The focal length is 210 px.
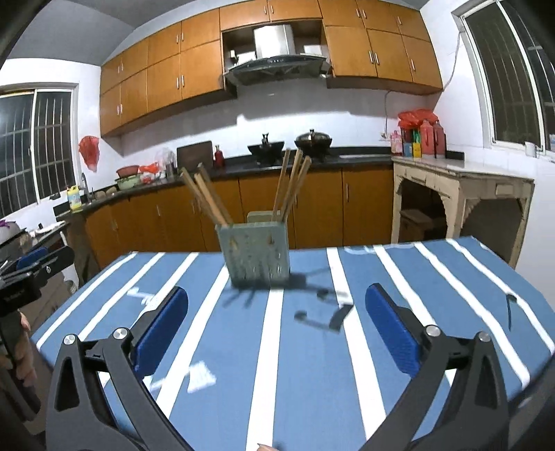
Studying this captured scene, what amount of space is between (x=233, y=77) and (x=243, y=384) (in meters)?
1.966

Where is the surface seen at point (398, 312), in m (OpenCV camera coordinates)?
(0.056, 0.040, 0.081)

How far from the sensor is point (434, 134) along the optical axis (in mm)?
1397

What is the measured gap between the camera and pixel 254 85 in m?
1.756

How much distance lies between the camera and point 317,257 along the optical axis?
20.53 inches

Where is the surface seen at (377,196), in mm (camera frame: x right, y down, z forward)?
(748, -216, 1464)

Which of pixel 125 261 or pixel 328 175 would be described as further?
pixel 328 175

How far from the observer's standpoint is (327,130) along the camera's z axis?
6.048 feet

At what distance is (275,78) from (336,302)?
196.6cm

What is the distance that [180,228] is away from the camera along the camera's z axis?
1715 mm

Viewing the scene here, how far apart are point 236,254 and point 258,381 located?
9.44 inches

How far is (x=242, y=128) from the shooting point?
1.911 metres

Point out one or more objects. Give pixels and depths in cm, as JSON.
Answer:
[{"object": "pale perforated holder", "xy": [255, 255], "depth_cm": 39.9}]

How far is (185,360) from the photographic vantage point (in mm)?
254

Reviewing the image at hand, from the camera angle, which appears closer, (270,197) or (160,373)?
(160,373)

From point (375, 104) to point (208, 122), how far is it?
1.681m

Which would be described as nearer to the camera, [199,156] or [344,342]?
[344,342]

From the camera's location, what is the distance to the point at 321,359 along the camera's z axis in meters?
0.249
